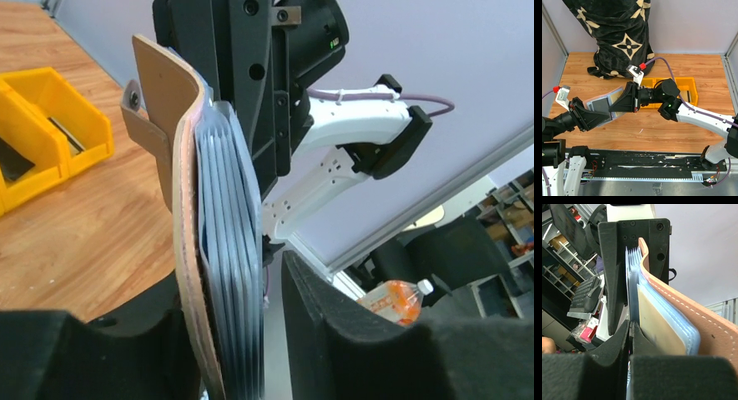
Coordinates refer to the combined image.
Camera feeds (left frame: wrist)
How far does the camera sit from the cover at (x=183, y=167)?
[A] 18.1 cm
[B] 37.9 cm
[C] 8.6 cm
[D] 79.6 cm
[C]
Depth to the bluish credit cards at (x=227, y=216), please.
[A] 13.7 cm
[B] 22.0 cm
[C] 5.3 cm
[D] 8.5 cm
[D]
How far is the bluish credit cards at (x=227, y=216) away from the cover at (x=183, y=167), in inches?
0.6 in
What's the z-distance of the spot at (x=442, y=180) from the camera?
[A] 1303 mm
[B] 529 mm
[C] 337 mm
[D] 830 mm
[D]
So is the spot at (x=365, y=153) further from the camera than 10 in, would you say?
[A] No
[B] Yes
[B]
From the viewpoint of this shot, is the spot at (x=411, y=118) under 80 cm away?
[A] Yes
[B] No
[A]
